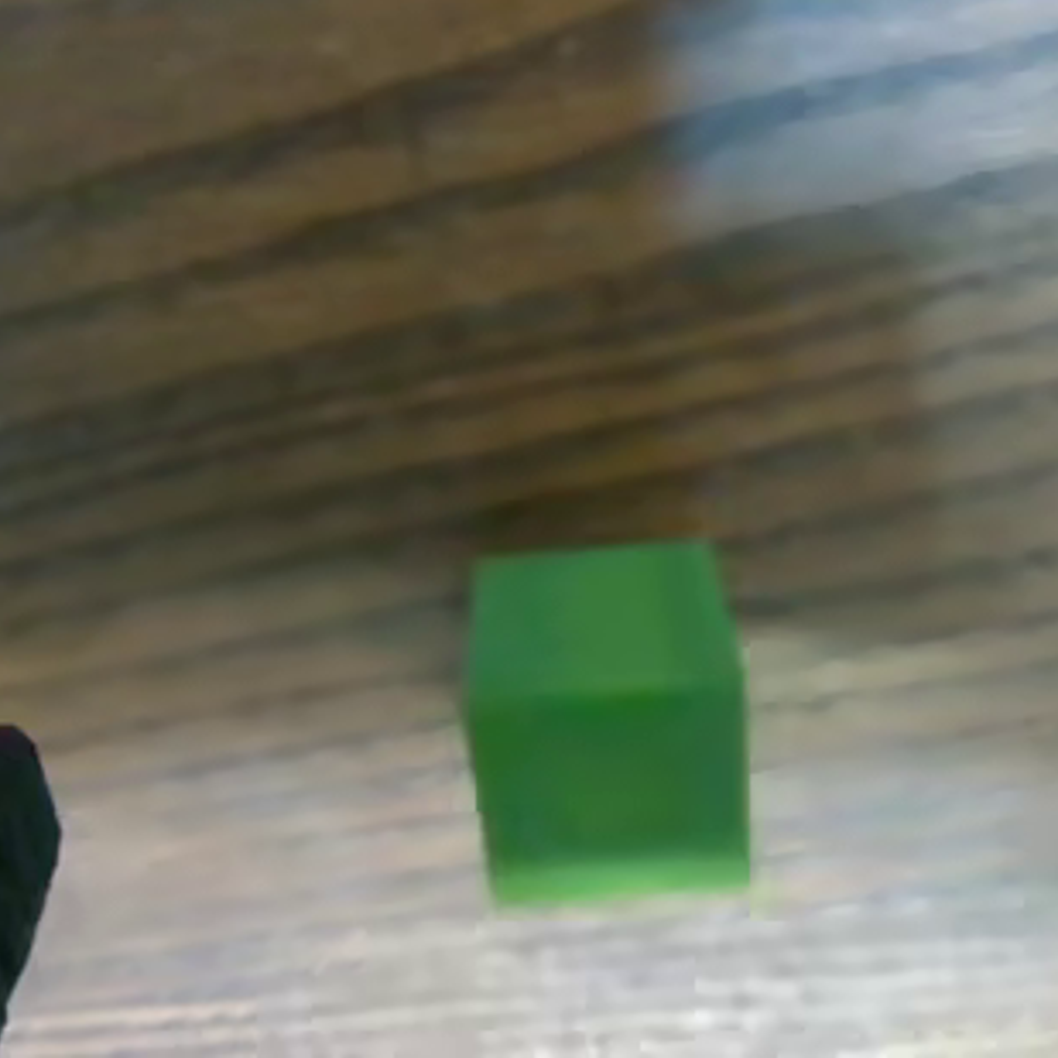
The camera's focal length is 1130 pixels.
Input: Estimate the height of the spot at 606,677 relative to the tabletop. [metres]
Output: 0.024
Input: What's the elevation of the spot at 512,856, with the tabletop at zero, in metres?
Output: 0.028
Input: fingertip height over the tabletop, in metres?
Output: 0.029
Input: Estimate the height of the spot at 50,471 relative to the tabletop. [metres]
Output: 0.000
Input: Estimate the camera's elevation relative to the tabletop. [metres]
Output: 0.109
